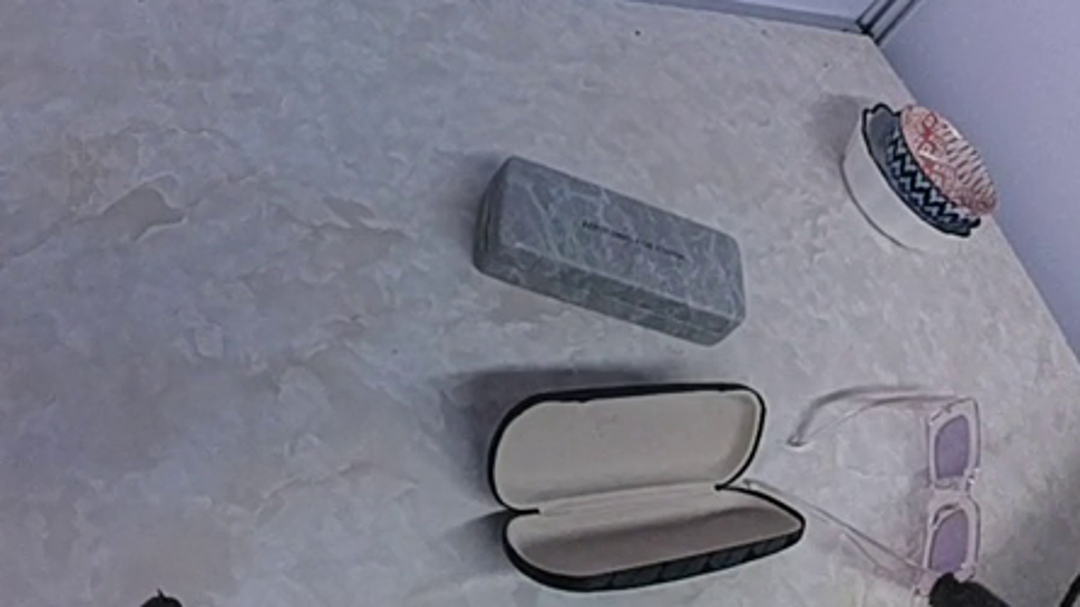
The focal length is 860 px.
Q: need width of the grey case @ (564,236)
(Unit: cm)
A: approx. 7.0 cm
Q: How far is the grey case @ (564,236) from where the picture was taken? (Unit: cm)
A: approx. 46.6 cm
